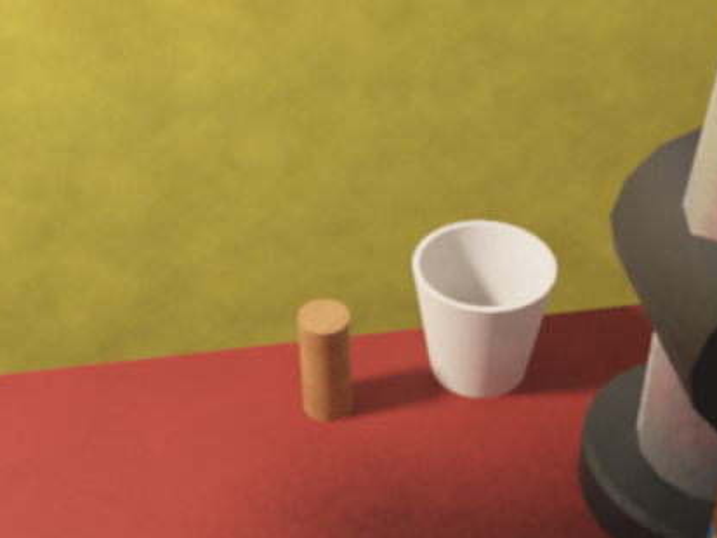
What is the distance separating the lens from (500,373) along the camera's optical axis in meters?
0.670

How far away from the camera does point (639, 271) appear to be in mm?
541

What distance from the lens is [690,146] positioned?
54.2 cm

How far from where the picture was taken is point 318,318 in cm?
63.7

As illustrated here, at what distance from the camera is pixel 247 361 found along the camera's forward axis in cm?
71.1

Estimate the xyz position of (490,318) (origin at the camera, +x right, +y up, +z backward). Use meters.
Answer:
(0.072, -0.027, -0.630)

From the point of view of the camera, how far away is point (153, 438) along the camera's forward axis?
0.664 m

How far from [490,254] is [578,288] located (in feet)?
1.760

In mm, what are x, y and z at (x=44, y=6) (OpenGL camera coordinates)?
(-260, 217, -917)

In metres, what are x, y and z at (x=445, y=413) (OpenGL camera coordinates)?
(0.050, -0.084, -0.676)

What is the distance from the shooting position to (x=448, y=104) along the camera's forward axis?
1039 millimetres

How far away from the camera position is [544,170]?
1.104 m

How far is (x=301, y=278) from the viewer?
3.752 ft
